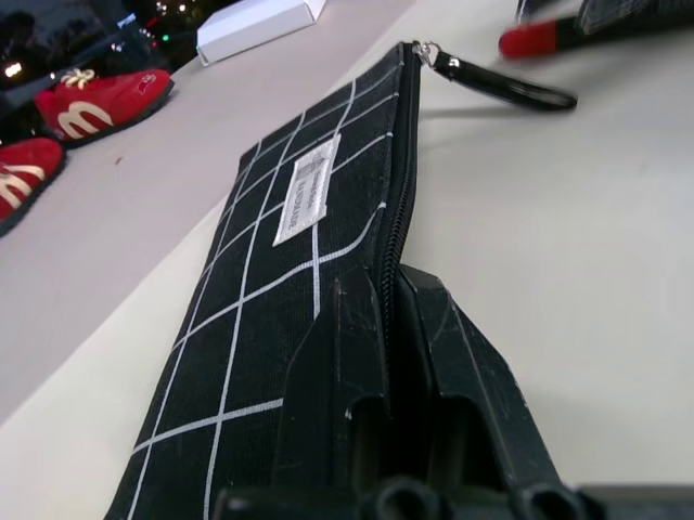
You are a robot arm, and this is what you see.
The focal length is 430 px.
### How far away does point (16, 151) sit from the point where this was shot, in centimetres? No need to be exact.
45 centimetres

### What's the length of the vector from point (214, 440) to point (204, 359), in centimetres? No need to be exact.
3 centimetres

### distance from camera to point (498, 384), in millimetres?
64 millimetres

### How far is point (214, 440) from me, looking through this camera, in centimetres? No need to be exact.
12 centimetres

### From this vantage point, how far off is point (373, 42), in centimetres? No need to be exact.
38 centimetres

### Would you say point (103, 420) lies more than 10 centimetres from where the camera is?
Yes

